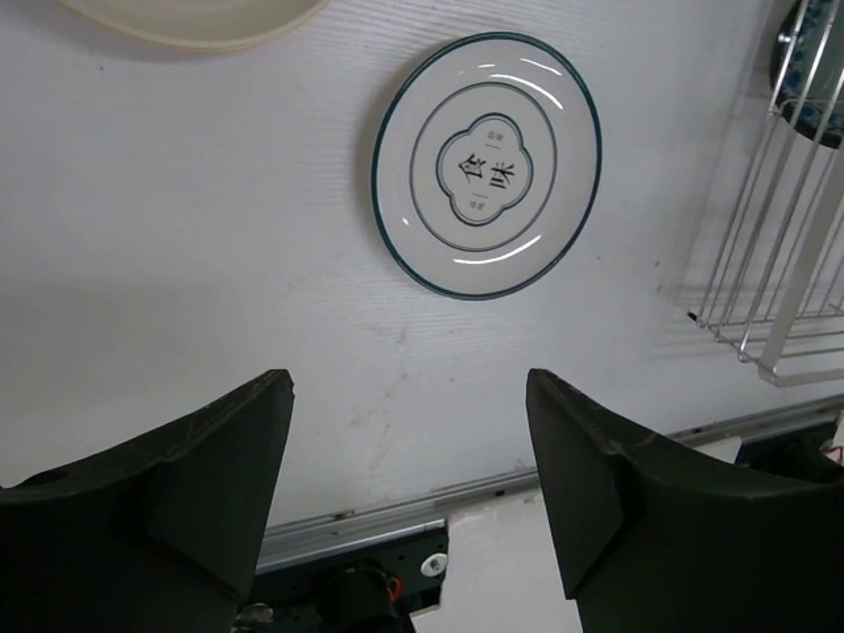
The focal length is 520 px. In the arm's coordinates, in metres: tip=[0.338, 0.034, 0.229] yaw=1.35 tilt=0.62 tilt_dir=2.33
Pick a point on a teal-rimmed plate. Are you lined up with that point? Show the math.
Teal-rimmed plate: at (488, 158)
Going straight down, the gripper lands at: (294, 233)
Error right in the picture ≈ 0.137 m
Error up in the picture ≈ 0.041 m
Picture right, in the arm's axes = (cos(yaw), sin(yaw)) = (cos(1.35), sin(1.35)) = (0.219, 0.976)
Picture up, in the arm's axes = (-sin(yaw), cos(yaw)) = (-0.976, 0.219)
Move = error right * picture right + error up * picture up = 0.137 * (0.219, 0.976) + 0.041 * (-0.976, 0.219) = (-0.010, 0.143) m
Goal = tip + move = (0.338, 0.034) + (-0.010, 0.143) = (0.328, 0.177) m
Length of the move = sqrt((-0.010)^2 + 0.143^2) = 0.143 m
Lined up (within 0.02 m)? 0.143 >= 0.02, so no
